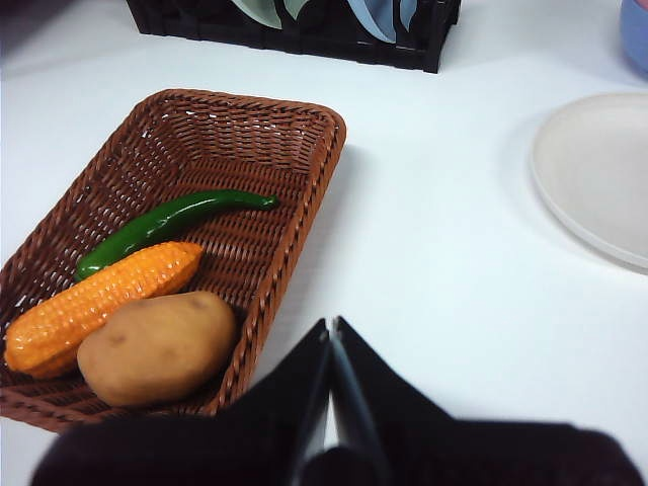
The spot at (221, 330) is 54 mm above the table.
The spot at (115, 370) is 71 mm above the table.
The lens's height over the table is 309 mm.
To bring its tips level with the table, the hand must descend 193 mm.
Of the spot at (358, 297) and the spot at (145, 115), the spot at (358, 297) is lower.
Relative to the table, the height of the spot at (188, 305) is 64 mm.
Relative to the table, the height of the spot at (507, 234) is 0 mm.
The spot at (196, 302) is 61 mm above the table.
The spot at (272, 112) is 61 mm above the table.
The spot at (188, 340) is 66 mm above the table.
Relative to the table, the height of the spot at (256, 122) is 50 mm.
